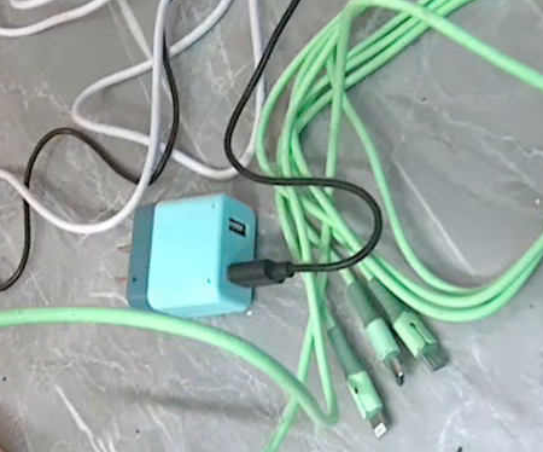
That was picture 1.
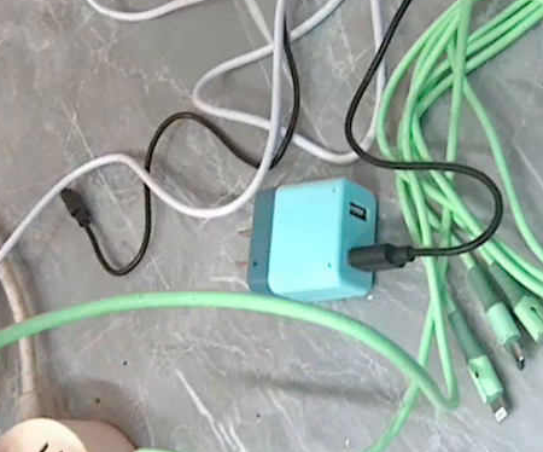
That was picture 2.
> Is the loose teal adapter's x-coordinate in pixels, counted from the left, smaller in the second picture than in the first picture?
no
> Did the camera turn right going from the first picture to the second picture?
no
